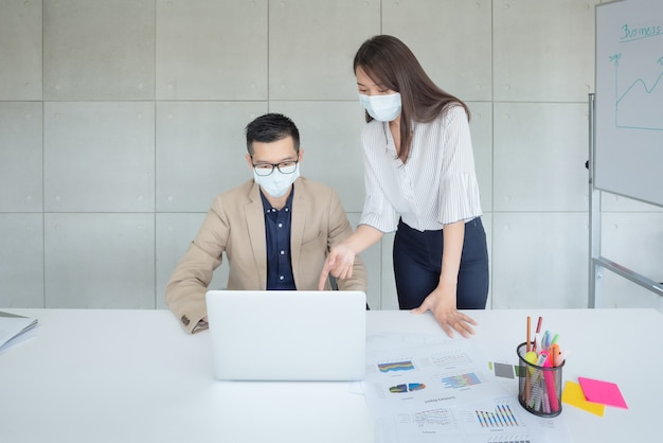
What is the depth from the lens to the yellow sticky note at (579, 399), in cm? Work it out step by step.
Edges: (563, 390), (604, 406)
Physical size parallel to the image plane ≈ 9.0 cm
Apparent size = √((604 - 563)² + (406 - 390)²) = 44 px
Focal length ≈ 530 px
Distance = focal length × physical size / apparent size = 530 × 9.0 / 44 = 108.4 cm
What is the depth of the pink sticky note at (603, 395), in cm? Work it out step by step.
Edges: (578, 377), (627, 408)
Physical size parallel to the image plane ≈ 11.9 cm
Apparent size = √((627 - 578)² + (408 - 377)²) = 58 px
Distance = focal length × physical size / apparent size = 530 × 11.9 / 58 = 108.7 cm
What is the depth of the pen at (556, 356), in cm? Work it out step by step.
Edges: (556, 343), (557, 366)
Physical size parallel to the image plane ≈ 4.5 cm
Apparent size = √((557 - 556)² + (366 - 343)²) = 23 px
Distance = focal length × physical size / apparent size = 530 × 4.5 / 23 = 103.7 cm
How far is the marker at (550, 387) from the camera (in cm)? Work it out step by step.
Edges: (547, 369), (555, 412)
Physical size parallel to the image plane ≈ 8.2 cm
Apparent size = √((555 - 547)² + (412 - 369)²) = 44 px
Distance = focal length × physical size / apparent size = 530 × 8.2 / 44 = 98.8 cm
